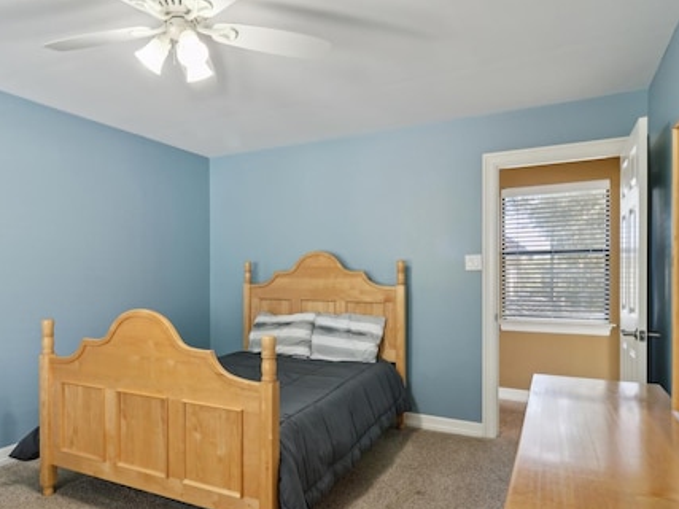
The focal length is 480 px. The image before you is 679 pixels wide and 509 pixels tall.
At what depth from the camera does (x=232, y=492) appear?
194 cm

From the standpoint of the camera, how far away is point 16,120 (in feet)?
9.54

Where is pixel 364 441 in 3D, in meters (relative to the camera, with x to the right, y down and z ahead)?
(0.14, 1.08, 2.73)

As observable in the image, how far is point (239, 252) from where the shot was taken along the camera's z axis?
4404 millimetres

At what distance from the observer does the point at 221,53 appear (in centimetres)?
244

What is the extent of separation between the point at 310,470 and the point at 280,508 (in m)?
0.26

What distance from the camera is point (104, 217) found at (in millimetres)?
3449

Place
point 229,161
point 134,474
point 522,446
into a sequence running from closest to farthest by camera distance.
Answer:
point 522,446 → point 134,474 → point 229,161

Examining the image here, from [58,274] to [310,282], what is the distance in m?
1.88

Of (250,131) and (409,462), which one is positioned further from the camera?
(250,131)

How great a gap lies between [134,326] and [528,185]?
3701 mm

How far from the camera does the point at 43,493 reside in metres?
2.37

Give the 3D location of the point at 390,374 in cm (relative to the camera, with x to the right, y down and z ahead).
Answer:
(35, 85, 340)

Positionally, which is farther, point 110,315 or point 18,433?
point 110,315

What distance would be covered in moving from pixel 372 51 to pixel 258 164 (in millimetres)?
2065

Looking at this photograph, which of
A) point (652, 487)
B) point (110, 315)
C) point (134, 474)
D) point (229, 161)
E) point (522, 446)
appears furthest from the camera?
point (229, 161)

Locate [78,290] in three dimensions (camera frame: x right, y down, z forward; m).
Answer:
(-1.85, 0.25, 3.24)

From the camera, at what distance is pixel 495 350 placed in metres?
3.48

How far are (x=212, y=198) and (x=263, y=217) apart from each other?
24.0 inches

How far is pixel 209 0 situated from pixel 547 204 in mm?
3684

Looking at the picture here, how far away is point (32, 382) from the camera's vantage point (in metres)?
2.94

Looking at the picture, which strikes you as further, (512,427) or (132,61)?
(512,427)

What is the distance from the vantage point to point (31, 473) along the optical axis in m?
2.63
